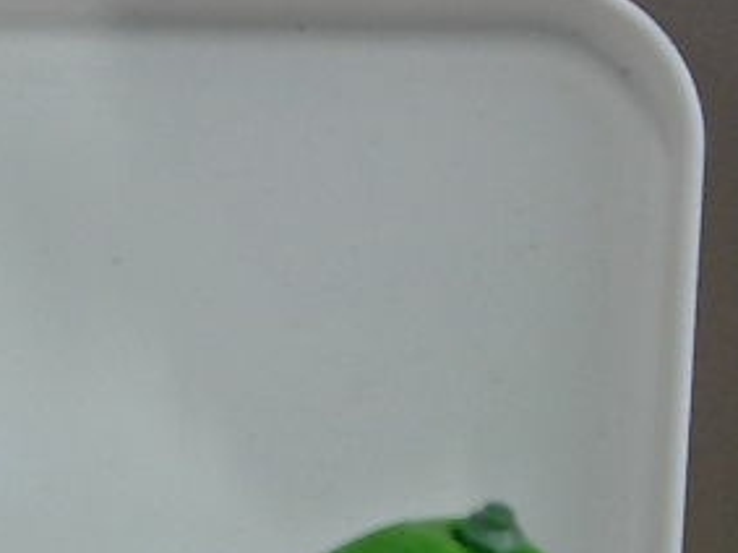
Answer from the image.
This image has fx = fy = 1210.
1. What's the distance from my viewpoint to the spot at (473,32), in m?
0.251
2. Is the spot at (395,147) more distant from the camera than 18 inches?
no
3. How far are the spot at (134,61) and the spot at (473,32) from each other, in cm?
7.8
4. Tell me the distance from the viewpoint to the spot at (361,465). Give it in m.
0.258
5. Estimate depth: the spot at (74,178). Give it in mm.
274
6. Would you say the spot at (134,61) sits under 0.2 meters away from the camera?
no
